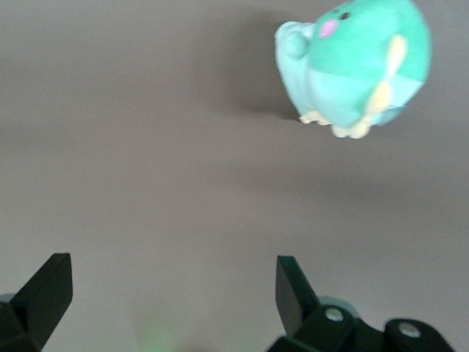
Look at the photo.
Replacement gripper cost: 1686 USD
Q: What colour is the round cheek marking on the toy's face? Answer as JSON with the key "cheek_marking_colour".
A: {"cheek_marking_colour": "pink"}
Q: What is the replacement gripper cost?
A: The replacement gripper costs 1686 USD.
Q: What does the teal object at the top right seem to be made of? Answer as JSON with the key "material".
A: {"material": "soft plush fabric"}
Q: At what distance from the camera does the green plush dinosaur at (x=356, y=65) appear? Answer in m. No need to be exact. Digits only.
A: 0.29
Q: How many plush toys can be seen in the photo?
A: There is one plush toy.
